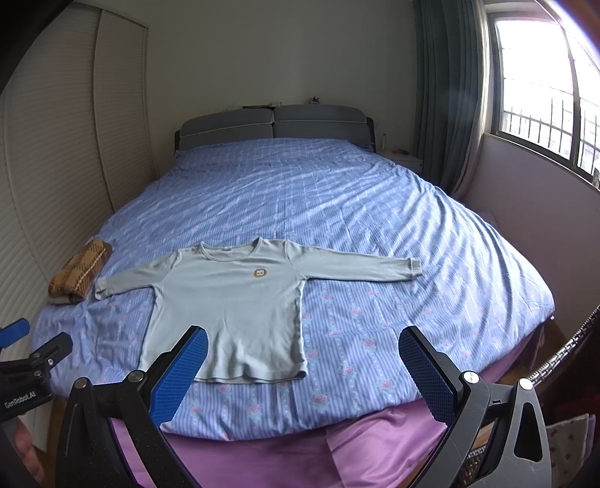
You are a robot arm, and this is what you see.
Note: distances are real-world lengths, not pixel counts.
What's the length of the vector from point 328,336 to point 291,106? About 212.0 centimetres
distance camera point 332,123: About 183.1 centimetres
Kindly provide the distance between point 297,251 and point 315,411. About 38.5 centimetres
